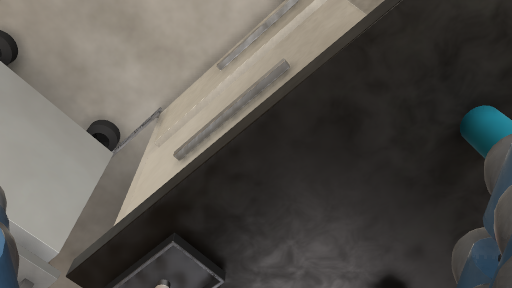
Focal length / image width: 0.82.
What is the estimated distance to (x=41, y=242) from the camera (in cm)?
101.4

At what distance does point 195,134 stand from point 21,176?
1.772ft

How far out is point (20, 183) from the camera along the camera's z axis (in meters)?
1.073

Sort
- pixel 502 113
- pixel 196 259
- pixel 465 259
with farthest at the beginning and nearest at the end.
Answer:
pixel 196 259
pixel 502 113
pixel 465 259

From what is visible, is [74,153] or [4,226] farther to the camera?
[74,153]

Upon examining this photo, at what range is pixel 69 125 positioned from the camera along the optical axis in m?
1.378

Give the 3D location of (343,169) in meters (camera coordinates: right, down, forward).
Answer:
(0.154, 0.045, 0.745)

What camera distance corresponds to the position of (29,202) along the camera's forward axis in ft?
3.469

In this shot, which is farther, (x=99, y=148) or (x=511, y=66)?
(x=99, y=148)

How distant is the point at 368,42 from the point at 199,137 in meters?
0.382

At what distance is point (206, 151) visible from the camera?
76.1 centimetres

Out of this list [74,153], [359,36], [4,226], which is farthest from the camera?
[74,153]

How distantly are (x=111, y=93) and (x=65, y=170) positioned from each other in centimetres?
40.5

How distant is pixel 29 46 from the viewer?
4.763 ft

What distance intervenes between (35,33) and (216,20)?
0.613 m

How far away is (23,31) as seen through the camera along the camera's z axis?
142.8cm

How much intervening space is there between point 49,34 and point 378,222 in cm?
123.9

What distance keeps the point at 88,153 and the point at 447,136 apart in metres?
1.078

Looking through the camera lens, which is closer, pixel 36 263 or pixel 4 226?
pixel 4 226

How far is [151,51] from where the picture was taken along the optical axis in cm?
147.3

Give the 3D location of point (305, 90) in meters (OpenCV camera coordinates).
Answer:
(0.079, -0.085, 0.674)

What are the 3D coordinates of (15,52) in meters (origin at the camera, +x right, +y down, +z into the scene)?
(-0.817, -0.311, 1.441)

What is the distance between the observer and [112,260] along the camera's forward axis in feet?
2.709
